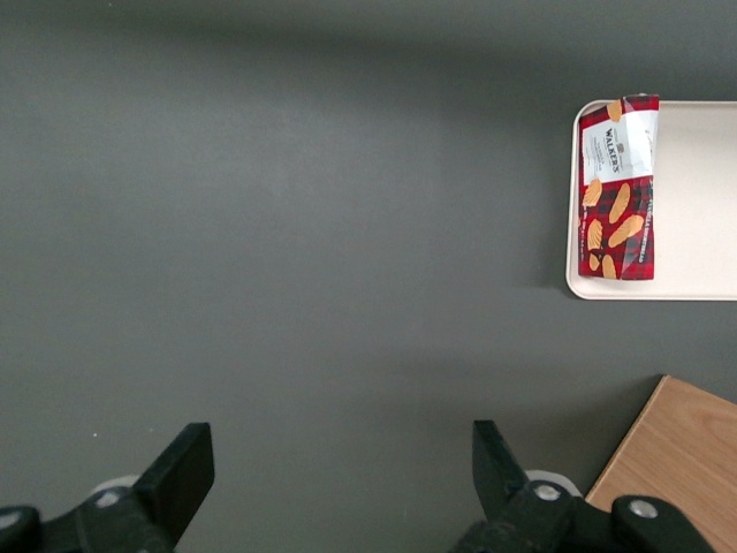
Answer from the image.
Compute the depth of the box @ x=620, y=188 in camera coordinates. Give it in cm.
The box @ x=620, y=188 is at a depth of 53.1 centimetres.
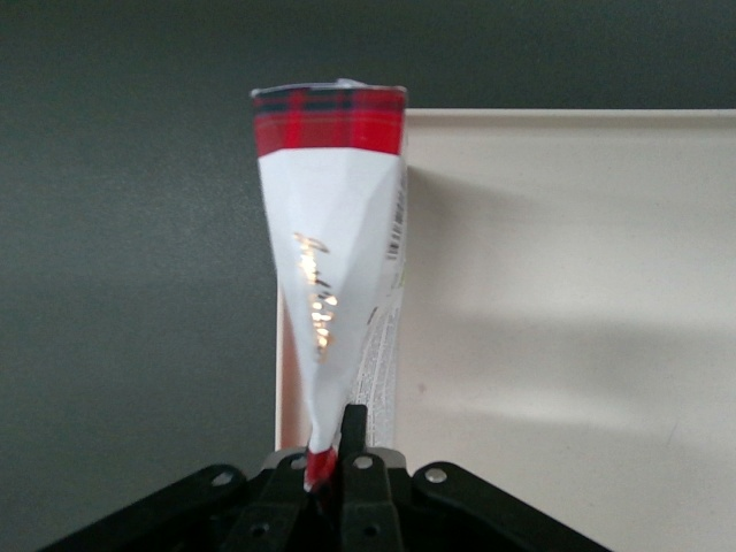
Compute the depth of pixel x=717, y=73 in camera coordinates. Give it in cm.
Pixel x=717, y=73 is at a depth of 20.1 centimetres.
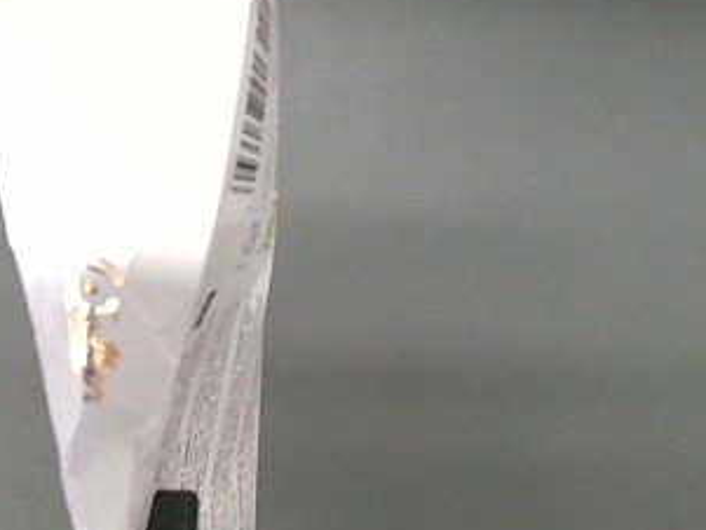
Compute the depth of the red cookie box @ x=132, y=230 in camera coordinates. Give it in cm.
The red cookie box @ x=132, y=230 is at a depth of 10.5 centimetres.
